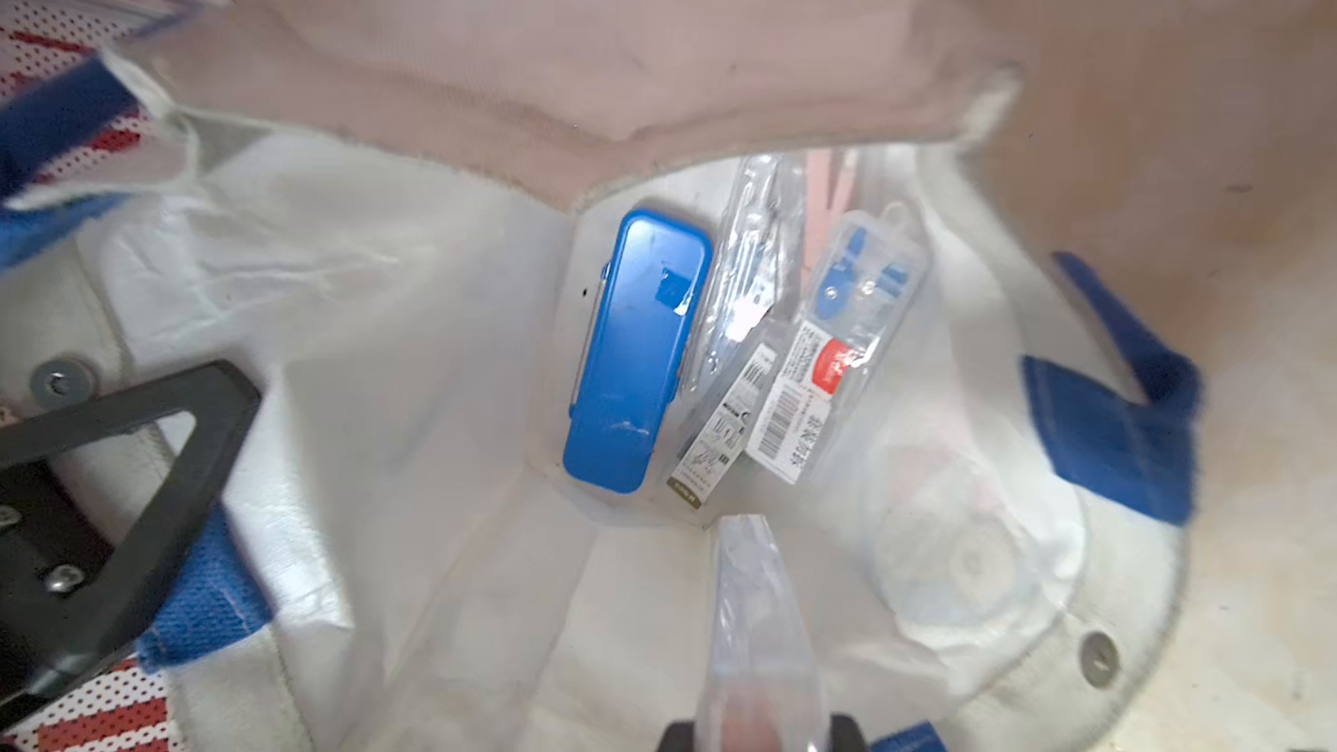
(1) For my lab report, what is the width of the blue case?
Solution: ~50 mm
